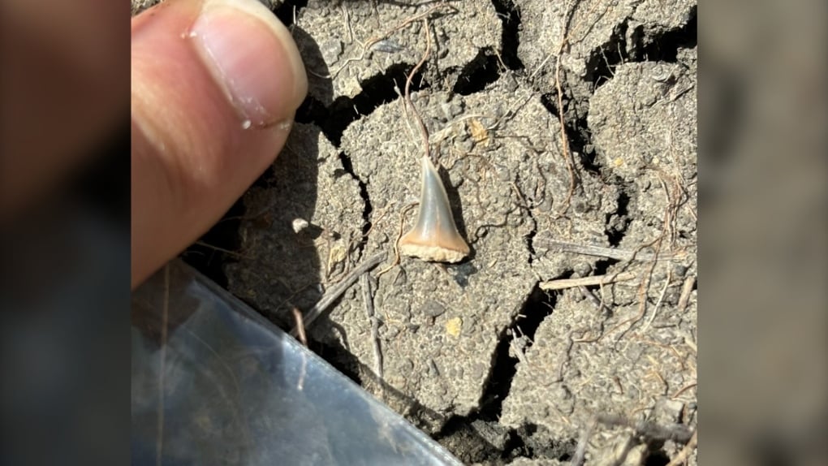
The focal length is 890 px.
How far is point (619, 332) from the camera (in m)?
0.12
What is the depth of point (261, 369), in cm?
12.0
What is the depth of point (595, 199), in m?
0.12
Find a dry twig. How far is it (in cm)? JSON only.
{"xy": [607, 251], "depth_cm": 12.1}
